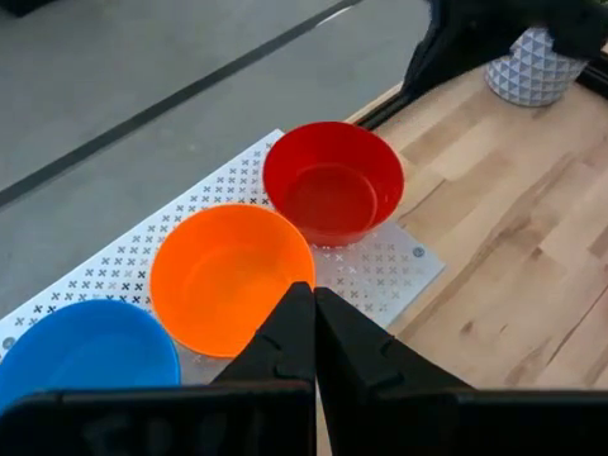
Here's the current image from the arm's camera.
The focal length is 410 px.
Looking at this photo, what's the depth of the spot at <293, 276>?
Roughly 0.33m
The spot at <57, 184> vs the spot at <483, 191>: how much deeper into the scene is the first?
Roughly 0.98m
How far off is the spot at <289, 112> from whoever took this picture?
Roughly 1.82m
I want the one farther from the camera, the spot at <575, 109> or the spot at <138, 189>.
The spot at <138, 189>
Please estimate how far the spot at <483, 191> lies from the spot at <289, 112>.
Roughly 1.36m
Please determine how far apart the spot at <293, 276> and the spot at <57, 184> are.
Roughly 1.58m
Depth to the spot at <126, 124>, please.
Roughly 1.74m
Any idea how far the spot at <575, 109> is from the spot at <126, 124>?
Roughly 1.63m
